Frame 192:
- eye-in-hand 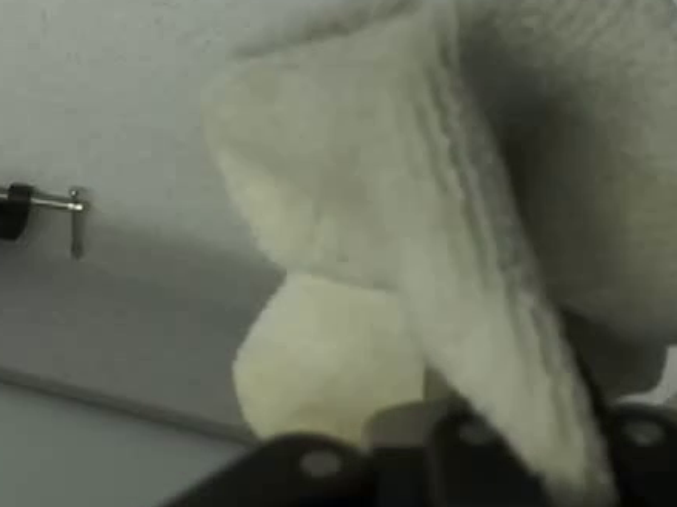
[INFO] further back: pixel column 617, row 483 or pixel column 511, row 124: pixel column 511, row 124
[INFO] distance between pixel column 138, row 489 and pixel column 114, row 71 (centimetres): 23.5
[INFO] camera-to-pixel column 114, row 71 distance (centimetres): 62.2
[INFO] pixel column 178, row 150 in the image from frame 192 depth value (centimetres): 65.2
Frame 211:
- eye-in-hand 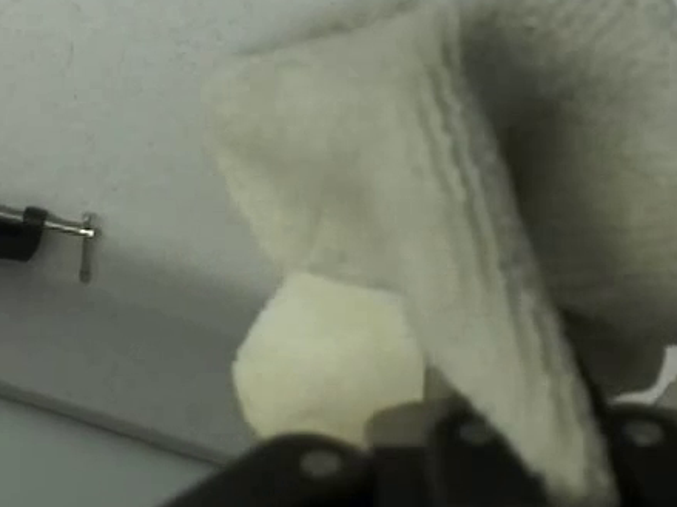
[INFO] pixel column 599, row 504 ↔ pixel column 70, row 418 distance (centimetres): 59.8
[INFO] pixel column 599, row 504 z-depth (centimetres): 12.1
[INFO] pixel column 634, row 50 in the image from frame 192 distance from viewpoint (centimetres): 14.9
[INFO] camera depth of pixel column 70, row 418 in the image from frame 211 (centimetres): 68.3
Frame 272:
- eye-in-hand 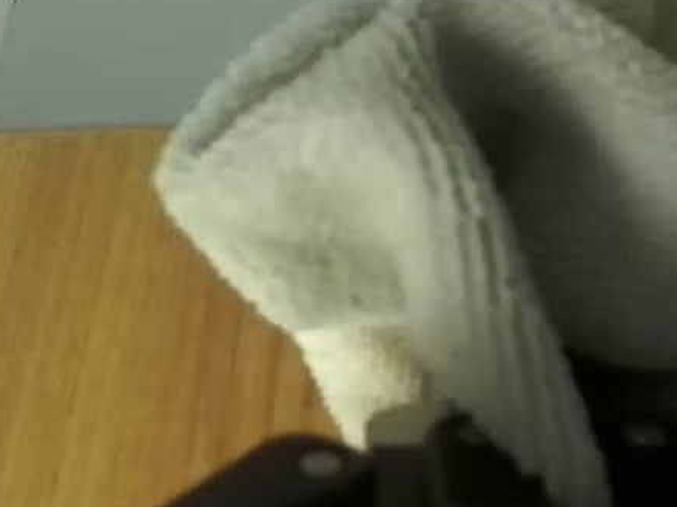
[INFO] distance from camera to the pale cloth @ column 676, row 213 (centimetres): 13.4
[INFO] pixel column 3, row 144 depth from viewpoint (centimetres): 22.9
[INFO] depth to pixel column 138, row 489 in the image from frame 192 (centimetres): 63.4
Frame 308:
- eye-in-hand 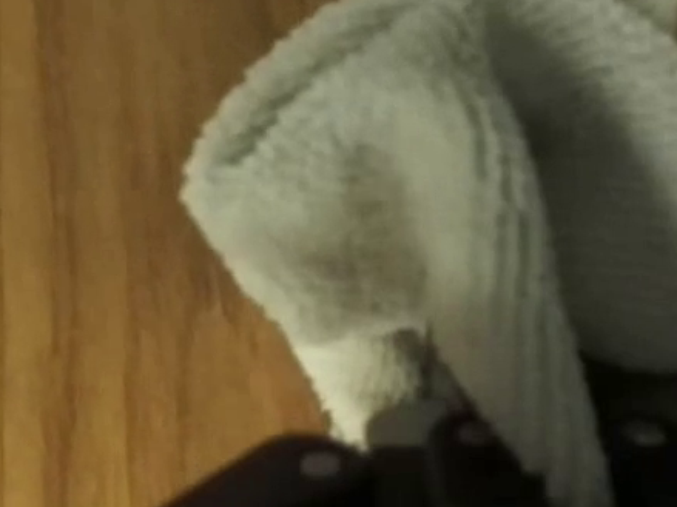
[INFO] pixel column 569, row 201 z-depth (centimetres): 14.3
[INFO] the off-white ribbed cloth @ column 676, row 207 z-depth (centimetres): 13.7
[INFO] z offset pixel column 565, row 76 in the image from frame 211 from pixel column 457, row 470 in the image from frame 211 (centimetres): 3.6
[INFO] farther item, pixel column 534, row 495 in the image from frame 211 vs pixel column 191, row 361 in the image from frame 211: pixel column 191, row 361 in the image from frame 211
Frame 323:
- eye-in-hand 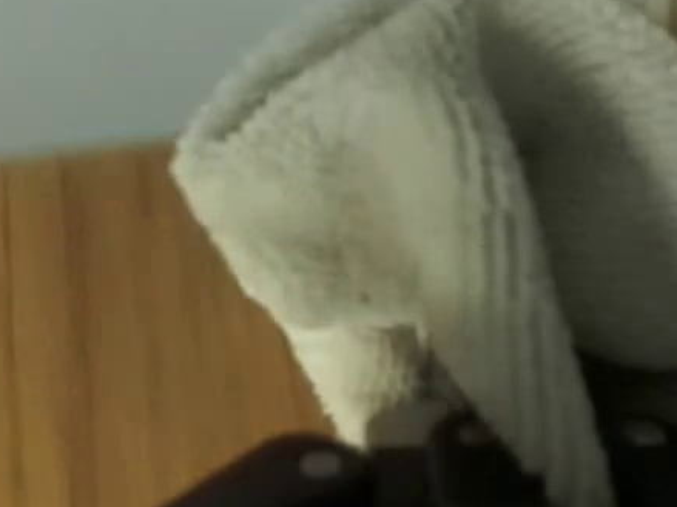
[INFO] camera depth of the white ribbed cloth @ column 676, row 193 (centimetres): 13.6
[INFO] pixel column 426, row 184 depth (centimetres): 13.1
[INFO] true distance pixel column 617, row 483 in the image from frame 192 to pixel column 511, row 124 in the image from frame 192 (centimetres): 5.5
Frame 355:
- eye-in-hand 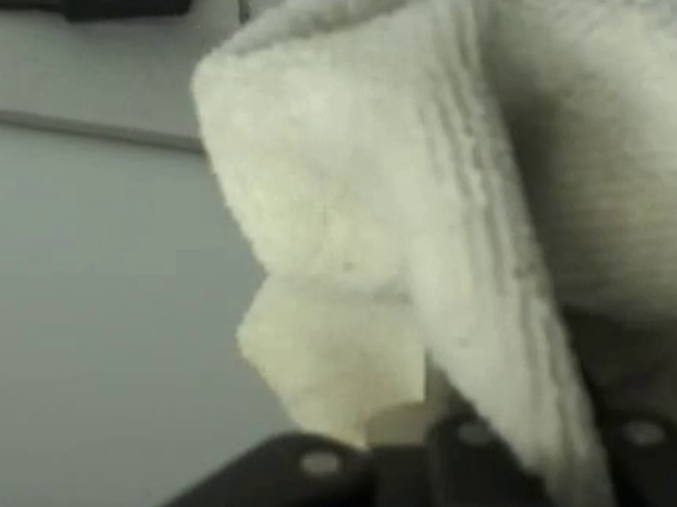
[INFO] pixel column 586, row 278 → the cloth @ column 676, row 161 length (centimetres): 1.9
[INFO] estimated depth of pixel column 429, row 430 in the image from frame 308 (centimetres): 13.4
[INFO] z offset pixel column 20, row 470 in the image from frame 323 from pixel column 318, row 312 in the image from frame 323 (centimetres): 2.7
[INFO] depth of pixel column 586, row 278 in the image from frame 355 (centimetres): 14.7
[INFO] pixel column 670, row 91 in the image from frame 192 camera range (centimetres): 14.9
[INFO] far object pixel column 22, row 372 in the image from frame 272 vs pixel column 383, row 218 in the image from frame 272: pixel column 22, row 372 in the image from frame 272
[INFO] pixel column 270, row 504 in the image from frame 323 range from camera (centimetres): 11.2
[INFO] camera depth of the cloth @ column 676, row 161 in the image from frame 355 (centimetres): 13.9
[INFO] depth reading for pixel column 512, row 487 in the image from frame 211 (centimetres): 11.8
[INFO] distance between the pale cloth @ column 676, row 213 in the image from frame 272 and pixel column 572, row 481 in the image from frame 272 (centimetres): 3.5
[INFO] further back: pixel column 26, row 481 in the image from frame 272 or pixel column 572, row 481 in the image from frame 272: pixel column 26, row 481 in the image from frame 272
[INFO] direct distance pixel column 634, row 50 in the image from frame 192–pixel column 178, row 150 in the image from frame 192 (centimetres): 52.2
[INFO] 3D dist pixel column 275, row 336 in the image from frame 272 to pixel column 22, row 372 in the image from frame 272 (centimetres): 4.9
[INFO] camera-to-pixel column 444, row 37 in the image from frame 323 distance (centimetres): 13.2
